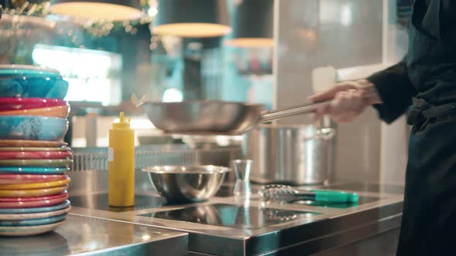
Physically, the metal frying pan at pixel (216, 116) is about 0.36 meters in length.
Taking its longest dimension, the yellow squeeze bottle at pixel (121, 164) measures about 0.22 meters.
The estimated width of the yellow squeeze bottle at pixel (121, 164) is 0.06 meters.
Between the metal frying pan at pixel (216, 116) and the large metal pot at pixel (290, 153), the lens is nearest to the metal frying pan.
